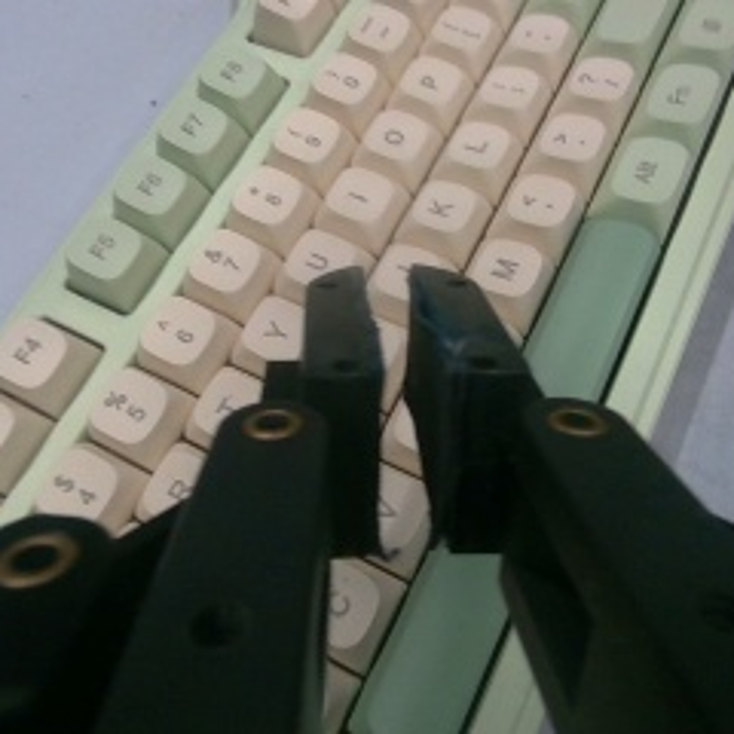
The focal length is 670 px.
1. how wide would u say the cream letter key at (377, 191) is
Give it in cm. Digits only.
1.8
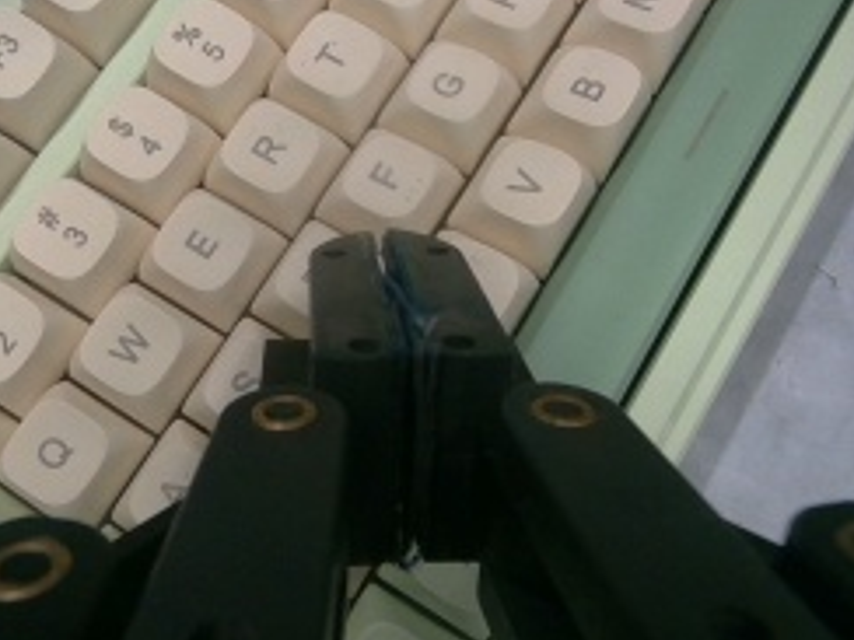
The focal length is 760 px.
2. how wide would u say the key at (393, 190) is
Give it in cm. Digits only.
1.7
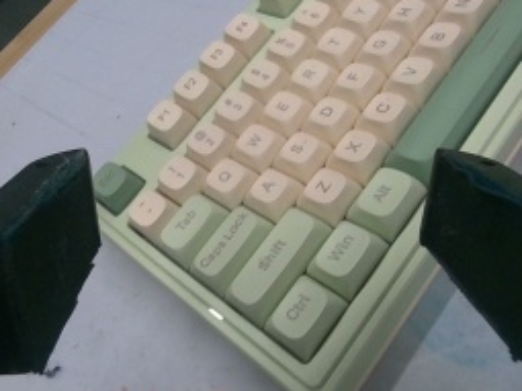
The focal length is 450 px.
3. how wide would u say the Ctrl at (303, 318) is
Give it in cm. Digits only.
1.6
